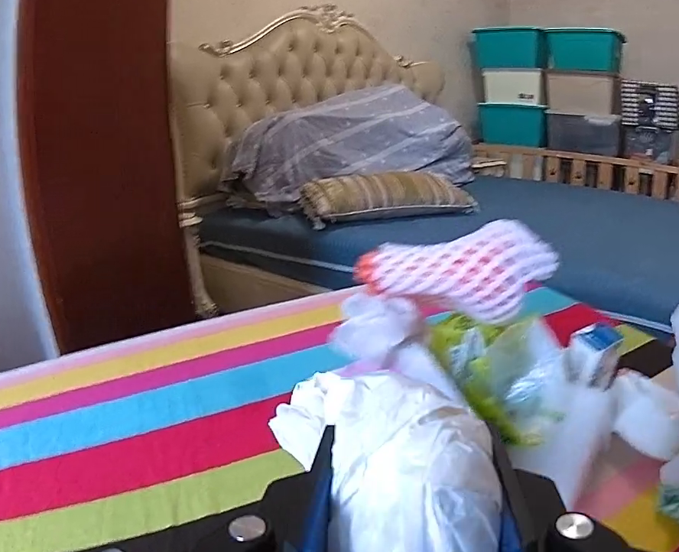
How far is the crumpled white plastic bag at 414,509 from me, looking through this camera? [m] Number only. 0.082
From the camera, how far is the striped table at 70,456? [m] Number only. 0.306
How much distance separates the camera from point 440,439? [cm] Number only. 9.7
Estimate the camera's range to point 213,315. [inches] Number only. 71.9
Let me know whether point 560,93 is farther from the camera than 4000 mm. No
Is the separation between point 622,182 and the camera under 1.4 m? No
